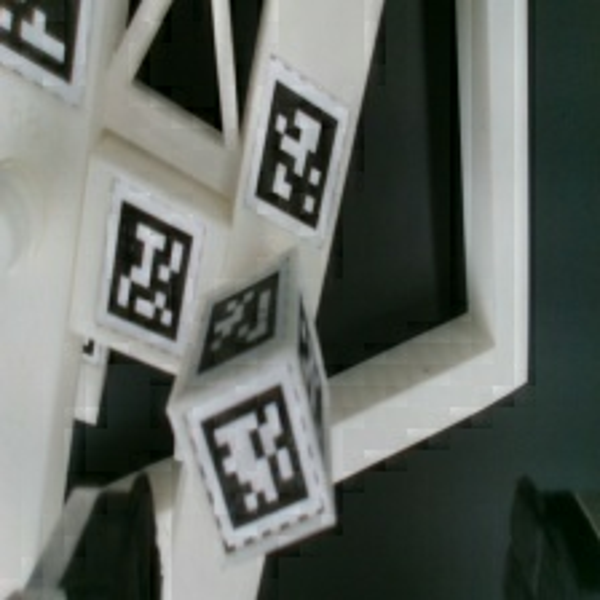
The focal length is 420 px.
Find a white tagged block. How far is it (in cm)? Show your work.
Pixel: (247, 411)
Opposite edges: (174, 432), (326, 389)
Apparent size = sqrt((326 - 174)**2 + (432 - 389)**2) = 158 px
True size ~ 3.9 cm
Distance = focal length * true size / apparent size = 420 * 3.9 / 158 = 10.4 cm
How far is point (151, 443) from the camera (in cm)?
23.7
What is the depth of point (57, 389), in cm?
12.6
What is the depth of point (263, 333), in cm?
9.8
